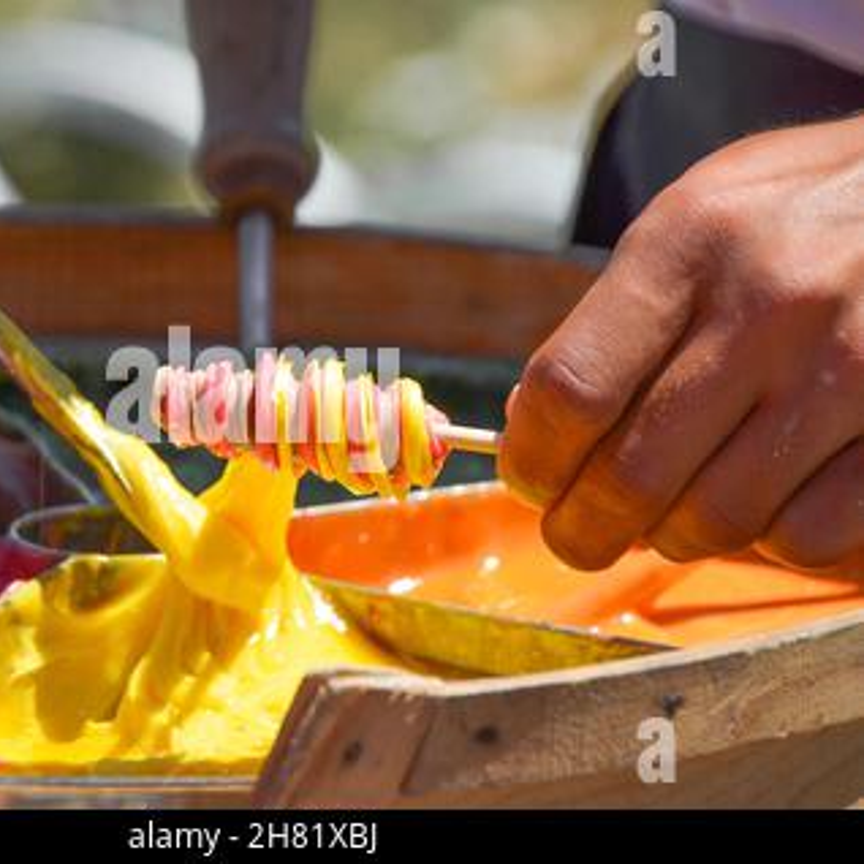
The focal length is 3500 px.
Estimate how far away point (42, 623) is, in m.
0.959
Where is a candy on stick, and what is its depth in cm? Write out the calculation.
Location: (308, 422)
Endpoints: (156, 395), (452, 446)
Size in pixels = sqrt((452 - 156)^2 + (446 - 395)^2) = 300 px
Physical size: about 7.5 cm
Depth = focal length * physical size / size in pixels = 3500 * 7.5 / 300 = 87.5 cm
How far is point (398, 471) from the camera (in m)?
0.880
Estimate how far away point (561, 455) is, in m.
0.853
